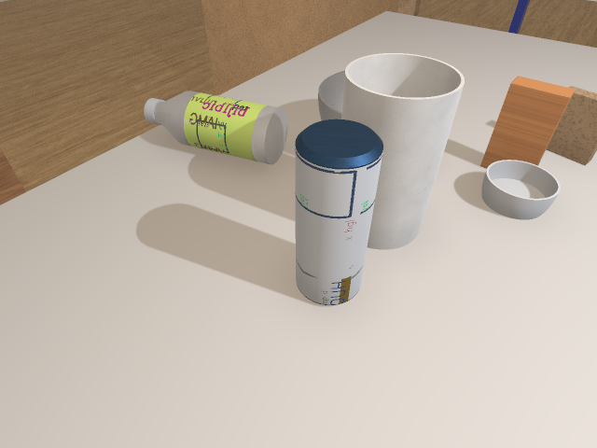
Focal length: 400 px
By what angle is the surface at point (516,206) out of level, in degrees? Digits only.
85

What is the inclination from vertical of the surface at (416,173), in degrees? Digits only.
1

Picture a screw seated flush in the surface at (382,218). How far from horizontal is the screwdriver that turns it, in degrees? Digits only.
1

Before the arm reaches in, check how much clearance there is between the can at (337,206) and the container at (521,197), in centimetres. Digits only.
16.2

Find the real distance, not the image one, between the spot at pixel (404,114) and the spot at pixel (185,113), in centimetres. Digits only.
26.4

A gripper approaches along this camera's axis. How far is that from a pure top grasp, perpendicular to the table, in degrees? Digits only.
48

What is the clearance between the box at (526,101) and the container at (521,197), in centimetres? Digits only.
0.7

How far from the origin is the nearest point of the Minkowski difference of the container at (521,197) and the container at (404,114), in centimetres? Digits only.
7.1

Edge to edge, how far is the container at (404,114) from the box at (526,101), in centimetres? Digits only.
11.7

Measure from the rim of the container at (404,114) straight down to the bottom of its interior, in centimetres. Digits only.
13.7

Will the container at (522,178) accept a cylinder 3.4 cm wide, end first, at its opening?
Yes

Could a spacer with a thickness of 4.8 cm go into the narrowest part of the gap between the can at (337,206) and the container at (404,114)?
No

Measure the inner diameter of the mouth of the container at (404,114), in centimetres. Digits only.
8.0

